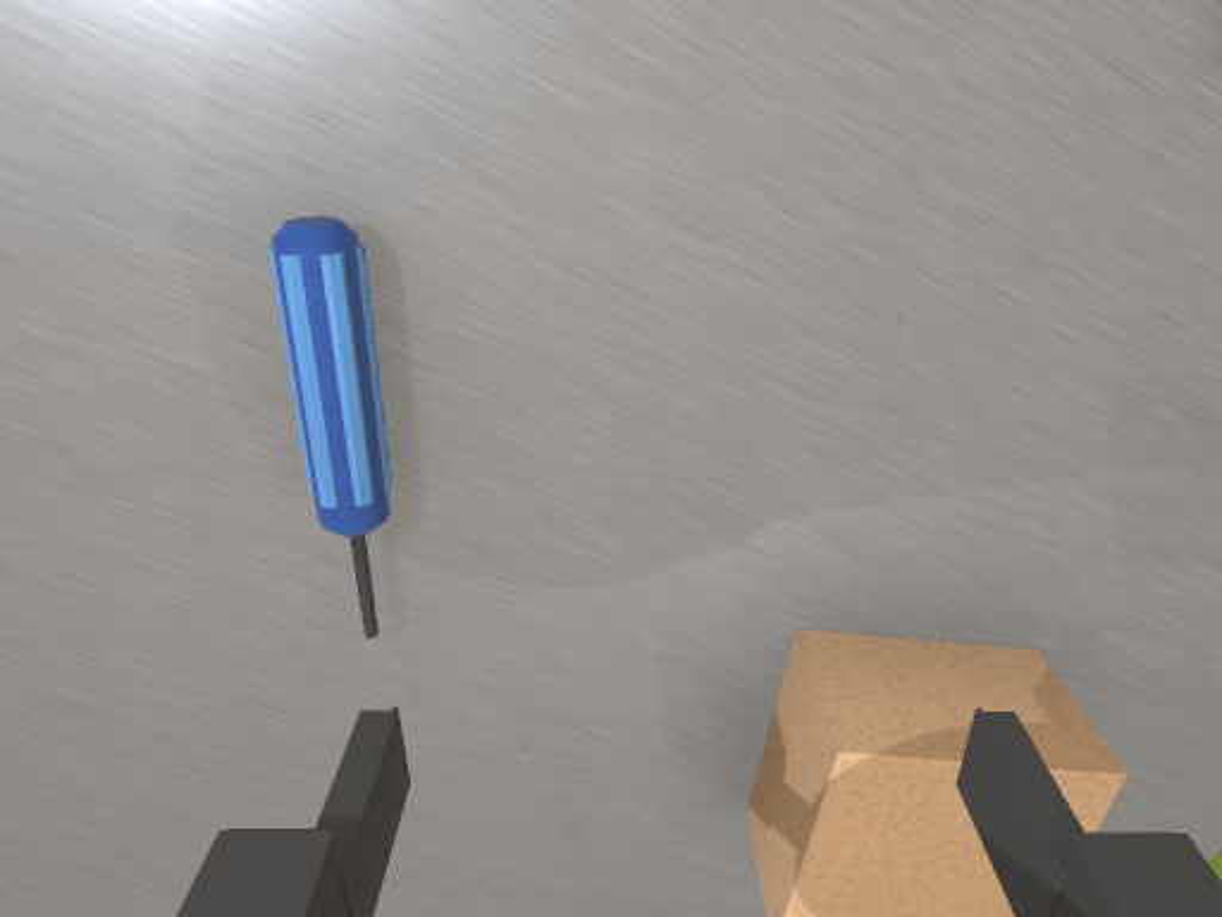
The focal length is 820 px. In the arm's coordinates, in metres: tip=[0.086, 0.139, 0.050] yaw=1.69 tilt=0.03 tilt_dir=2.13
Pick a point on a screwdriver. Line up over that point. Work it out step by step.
Screwdriver: pixel (335, 383)
Going straight down, the gripper lands at: (652, 488)
Offset right in the image: about -0.070 m
Offset up in the image: about 0.037 m
Image right, in the arm's axes = (cos(yaw), sin(yaw)) = (cos(1.69), sin(1.69)) = (-0.119, 0.993)
Image up, in the arm's axes = (-sin(yaw), cos(yaw)) = (-0.993, -0.119)
Move = offset right * image right + offset up * image up = -0.070 * (-0.119, 0.993) + 0.037 * (-0.993, -0.119) = (-0.028, -0.074) m
New position = tip + move = (0.086, 0.139) + (-0.028, -0.074) = (0.058, 0.065) m
Length of the move = sqrt((-0.028)^2 + (-0.074)^2) = 0.079 m
Already lined up (within 0.02 m)? 0.079 >= 0.02, so no
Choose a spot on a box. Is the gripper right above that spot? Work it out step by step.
Box: pixel (891, 772)
Going straight down, the gripper lands at: (652, 488)
Offset right in the image: about 0.053 m
Offset up in the image: about -0.051 m
Image right, in the arm's axes = (cos(yaw), sin(yaw)) = (cos(1.69), sin(1.69)) = (-0.119, 0.993)
Image up, in the arm's axes = (-sin(yaw), cos(yaw)) = (-0.993, -0.119)
Move = offset right * image right + offset up * image up = 0.053 * (-0.119, 0.993) + (-0.051) * (-0.993, -0.119) = (0.044, 0.059) m
New position = tip + move = (0.086, 0.139) + (0.044, 0.059) = (0.130, 0.198) m
Length of the move = sqrt(0.044^2 + 0.059^2) = 0.074 m
Lined up (within 0.02 m)? 0.074 >= 0.02, so no
